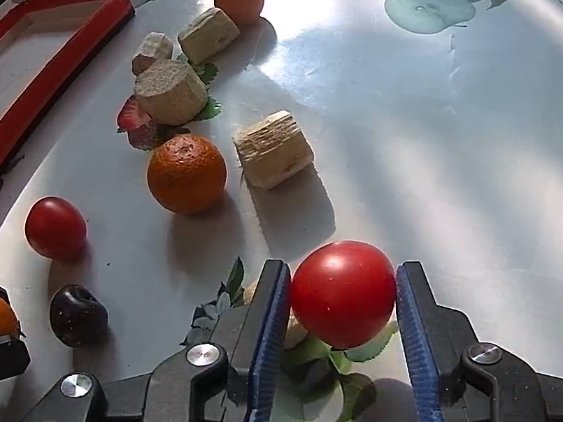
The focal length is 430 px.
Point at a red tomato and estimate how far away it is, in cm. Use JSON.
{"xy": [342, 291], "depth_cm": 11.3}
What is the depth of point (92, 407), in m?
0.059
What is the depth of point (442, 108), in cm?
21.2
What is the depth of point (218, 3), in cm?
26.9
